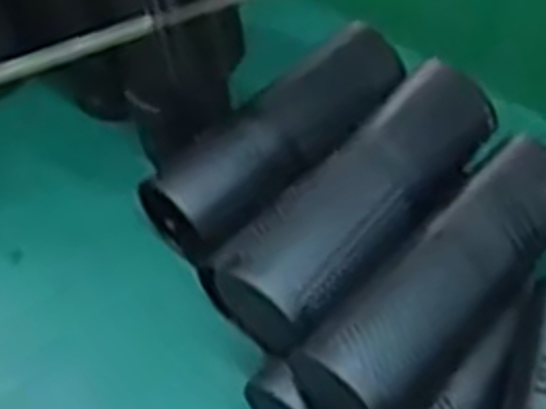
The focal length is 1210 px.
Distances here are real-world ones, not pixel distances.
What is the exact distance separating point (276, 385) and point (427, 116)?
151 mm

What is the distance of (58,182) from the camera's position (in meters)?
0.699

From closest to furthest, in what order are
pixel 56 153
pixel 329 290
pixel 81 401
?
1. pixel 329 290
2. pixel 81 401
3. pixel 56 153

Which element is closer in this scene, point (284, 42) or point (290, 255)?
point (290, 255)

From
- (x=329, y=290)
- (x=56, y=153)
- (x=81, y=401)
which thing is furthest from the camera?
(x=56, y=153)

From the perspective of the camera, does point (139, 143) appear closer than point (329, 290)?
No

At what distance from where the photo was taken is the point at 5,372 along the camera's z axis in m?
0.635

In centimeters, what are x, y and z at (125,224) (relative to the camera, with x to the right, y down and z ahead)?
(-8.1, 1.1, 68.4)

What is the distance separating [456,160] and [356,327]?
0.116m

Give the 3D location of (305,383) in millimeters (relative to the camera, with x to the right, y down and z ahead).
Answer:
(15, 82, 562)

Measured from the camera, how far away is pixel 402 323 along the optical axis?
1.757 feet

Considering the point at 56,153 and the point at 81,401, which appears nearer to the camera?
the point at 81,401

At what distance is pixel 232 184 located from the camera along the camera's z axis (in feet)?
2.094

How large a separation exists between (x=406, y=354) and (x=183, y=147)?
20.4 cm

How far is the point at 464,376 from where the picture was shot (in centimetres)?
57.0

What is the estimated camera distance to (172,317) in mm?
652

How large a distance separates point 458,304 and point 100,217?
9.12 inches

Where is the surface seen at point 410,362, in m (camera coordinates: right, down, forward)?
(0.061, 0.070, 0.534)

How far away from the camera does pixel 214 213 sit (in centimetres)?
63.7

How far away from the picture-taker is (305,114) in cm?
66.7

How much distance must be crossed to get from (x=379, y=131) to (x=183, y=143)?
5.12 inches

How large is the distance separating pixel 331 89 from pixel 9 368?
22.3 cm

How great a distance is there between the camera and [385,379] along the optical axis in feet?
1.734
